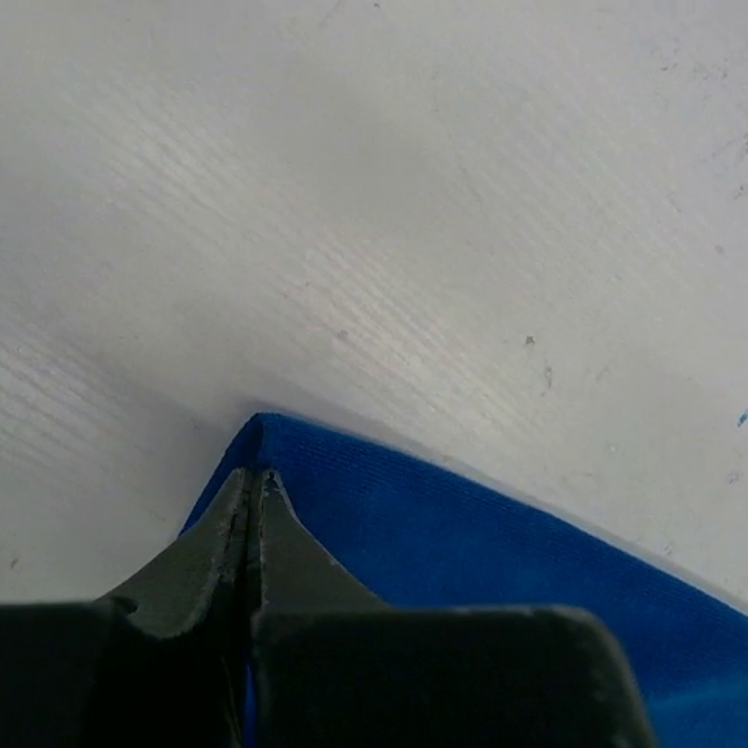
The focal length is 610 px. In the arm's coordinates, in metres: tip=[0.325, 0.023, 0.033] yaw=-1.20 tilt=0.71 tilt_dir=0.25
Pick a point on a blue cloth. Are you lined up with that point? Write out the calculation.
Blue cloth: pixel (427, 536)
Going straight down, the gripper lands at: (252, 458)
Gap right in the picture ≈ 0.052 m
Gap up in the picture ≈ -0.026 m
Picture right, in the arm's axes = (cos(yaw), sin(yaw)) = (cos(-1.20), sin(-1.20)) = (0.362, -0.932)
Picture up, in the arm's axes = (-sin(yaw), cos(yaw)) = (0.932, 0.362)
Move = gap right * picture right + gap up * picture up = 0.052 * (0.362, -0.932) + (-0.026) * (0.932, 0.362) = (-0.005, -0.058) m
New position = tip + move = (0.325, 0.023) + (-0.005, -0.058) = (0.320, -0.035) m
Length of the move = sqrt((-0.005)^2 + (-0.058)^2) = 0.058 m
Lined up (within 0.02 m)? 0.058 >= 0.02, so no
